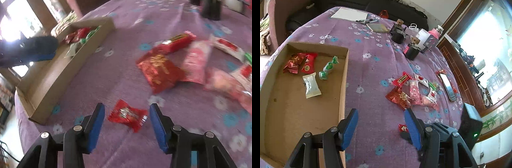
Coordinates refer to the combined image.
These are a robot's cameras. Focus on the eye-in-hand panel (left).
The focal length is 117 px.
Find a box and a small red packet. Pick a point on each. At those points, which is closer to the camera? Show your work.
Box: at (69, 66), depth ≈ 20.4 cm
Small red packet: at (127, 115), depth ≈ 13.2 cm
Depths: 13.2 < 20.4
Closer to the camera: small red packet
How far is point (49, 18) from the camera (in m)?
2.343
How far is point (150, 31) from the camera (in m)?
0.242
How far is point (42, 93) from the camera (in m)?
0.235
